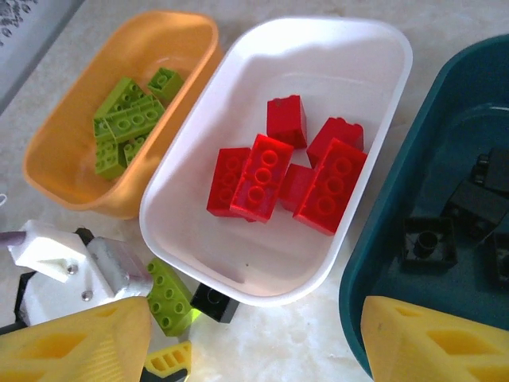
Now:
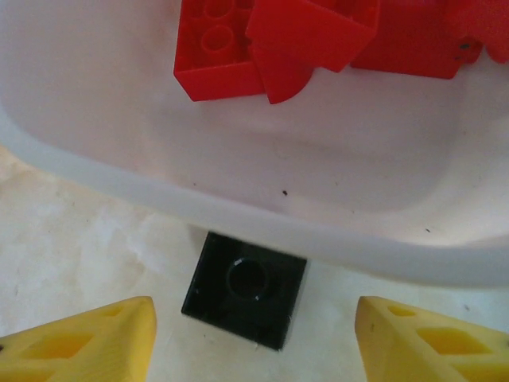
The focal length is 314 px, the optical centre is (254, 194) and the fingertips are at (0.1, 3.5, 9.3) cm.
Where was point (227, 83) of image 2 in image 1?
[229, 213]
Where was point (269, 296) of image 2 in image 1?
[220, 303]
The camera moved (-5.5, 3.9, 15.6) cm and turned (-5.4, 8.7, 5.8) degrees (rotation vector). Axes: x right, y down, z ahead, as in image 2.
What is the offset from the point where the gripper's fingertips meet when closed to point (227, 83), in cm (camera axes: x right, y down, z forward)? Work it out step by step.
Match in image 1: (229, 213)
Lens distortion: small
Without the rotation = (229, 213) rotated by (5.4, -8.7, -5.8) degrees = (181, 188)
Disparity in y = 188 - 83 = 105 px
Pixels from centre = 188 - 194 = -6 px
Depth = (focal length · move down - pixels from centre · move ahead) / disparity = (314 · 3.9 - (-6) · 15.6) / 105 = (1224.6 - (-93.6)) / 105 = 1318.2 / 105 = 12.6 cm
Right of the camera = (x - centre x) · depth / focal length = (227 - 254) · 12.6 / 314 = -1.1 cm
Down from the camera = (y - centre y) · depth / focal length = (83 - 194) · 12.6 / 314 = -4.5 cm
From the fingertips = (right, down, depth) - fingertips = (-1.1, -4.5, 12.6) - (0.1, 3.5, 9.3) = (-1.2, -8.0, 3.3) cm
Between the fingers? no
